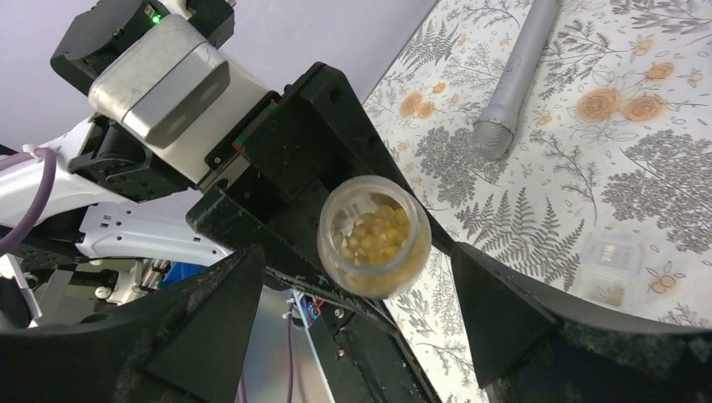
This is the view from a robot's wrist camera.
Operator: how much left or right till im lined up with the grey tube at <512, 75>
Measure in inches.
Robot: right 7.1 in
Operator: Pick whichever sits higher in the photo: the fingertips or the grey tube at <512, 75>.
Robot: the grey tube at <512, 75>
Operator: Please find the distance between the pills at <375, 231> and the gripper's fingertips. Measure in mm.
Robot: 13 mm
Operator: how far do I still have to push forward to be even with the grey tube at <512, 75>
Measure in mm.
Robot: 305 mm
